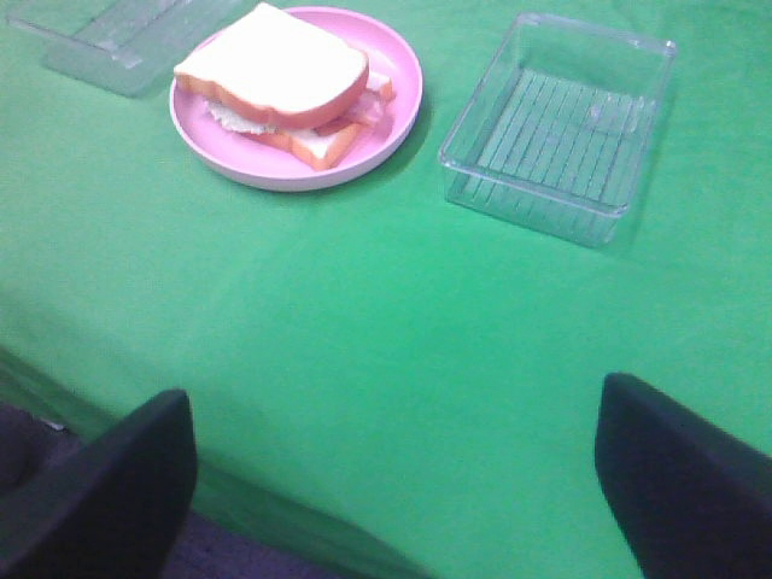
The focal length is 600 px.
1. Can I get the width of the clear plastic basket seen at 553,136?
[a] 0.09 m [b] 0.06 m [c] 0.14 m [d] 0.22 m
[c]
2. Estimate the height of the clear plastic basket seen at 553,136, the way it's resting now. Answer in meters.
0.04 m.
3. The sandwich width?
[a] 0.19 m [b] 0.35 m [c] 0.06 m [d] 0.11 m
[d]
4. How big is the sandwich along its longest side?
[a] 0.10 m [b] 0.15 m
[b]
